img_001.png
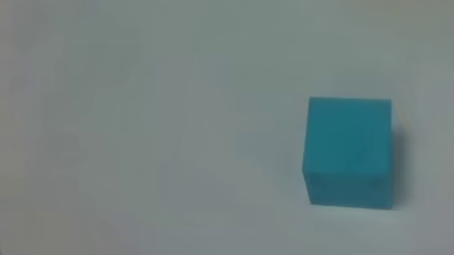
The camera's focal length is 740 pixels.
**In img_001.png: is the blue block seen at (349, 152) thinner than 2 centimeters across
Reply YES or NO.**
NO

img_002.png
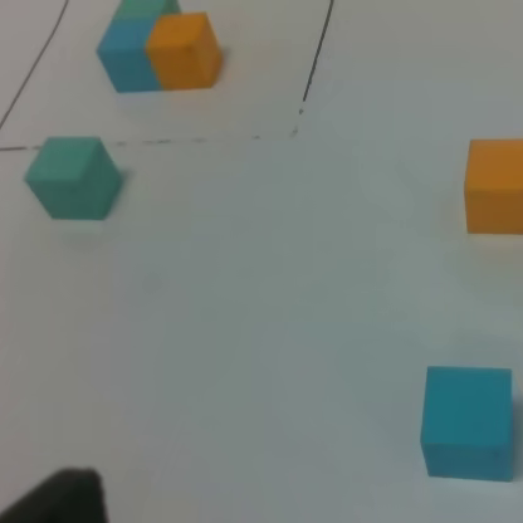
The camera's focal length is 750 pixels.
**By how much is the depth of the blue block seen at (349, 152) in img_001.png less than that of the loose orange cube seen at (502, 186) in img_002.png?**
8.0 centimeters

